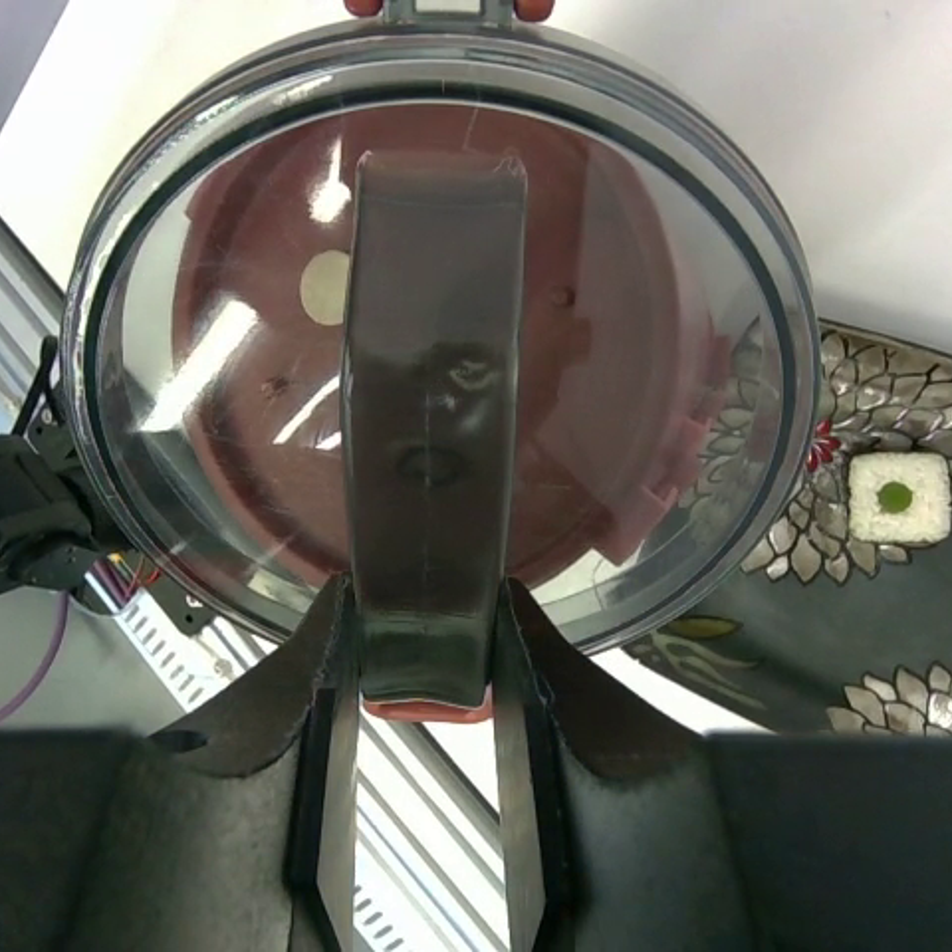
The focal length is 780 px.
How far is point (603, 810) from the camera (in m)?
0.05
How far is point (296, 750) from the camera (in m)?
0.07
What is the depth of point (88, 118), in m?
0.51
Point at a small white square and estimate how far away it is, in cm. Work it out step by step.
Location: (923, 490)
Opposite edges: (900, 455), (900, 542)
Size in the image = 542 - 455 = 87 px
Physical size ~ 3.9 cm
Distance from the camera = focal length * physical size / size in the image = 780 * 3.9 / 87 = 35.0 cm
